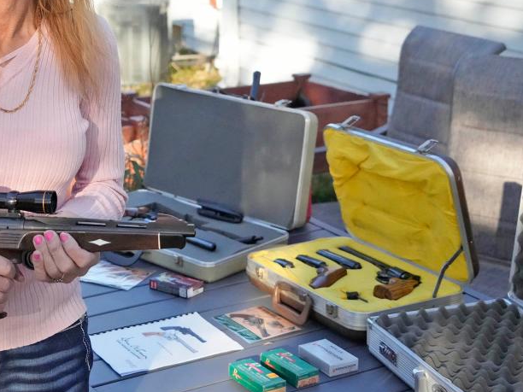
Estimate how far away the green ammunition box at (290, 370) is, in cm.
259.6
